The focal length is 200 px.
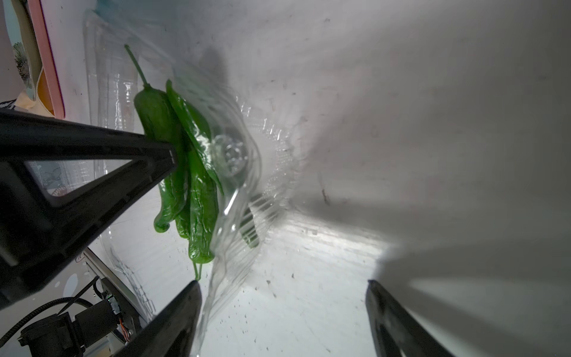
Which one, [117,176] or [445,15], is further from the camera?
[117,176]

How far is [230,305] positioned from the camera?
18.4cm

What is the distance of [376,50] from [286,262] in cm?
11.8

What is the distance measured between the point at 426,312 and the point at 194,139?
0.449 ft

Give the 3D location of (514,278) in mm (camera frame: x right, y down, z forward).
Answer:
(82, 34, 71)

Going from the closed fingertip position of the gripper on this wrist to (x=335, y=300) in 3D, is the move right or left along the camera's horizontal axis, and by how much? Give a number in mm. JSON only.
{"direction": "right", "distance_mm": 30}

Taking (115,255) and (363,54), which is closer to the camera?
(363,54)

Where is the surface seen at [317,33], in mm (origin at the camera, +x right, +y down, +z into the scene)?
(15, -59, 89)

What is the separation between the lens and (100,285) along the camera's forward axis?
435 mm

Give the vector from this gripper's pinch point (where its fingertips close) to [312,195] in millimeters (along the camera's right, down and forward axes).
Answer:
(15, -41, 15)

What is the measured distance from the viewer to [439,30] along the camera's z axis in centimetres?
6.7

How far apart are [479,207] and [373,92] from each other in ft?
0.181

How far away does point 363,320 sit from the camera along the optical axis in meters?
0.109

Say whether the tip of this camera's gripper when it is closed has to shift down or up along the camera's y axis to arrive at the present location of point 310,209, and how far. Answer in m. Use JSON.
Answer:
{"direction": "up", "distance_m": 0.034}

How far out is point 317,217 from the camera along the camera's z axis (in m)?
0.112

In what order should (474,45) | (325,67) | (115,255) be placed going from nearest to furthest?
(474,45) < (325,67) < (115,255)

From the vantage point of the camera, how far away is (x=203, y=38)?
0.428 feet

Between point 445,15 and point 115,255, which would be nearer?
point 445,15

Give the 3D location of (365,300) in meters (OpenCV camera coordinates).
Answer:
(0.040, 0.056, 0.098)

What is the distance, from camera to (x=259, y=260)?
148 millimetres

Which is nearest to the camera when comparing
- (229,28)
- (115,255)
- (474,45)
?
(474,45)

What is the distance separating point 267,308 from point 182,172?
0.112m

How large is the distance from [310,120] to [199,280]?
19.5 centimetres

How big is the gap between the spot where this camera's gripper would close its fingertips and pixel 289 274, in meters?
0.039

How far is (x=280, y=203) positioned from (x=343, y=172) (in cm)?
4.5

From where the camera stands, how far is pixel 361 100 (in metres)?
0.085

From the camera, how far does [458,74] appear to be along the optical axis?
67 millimetres
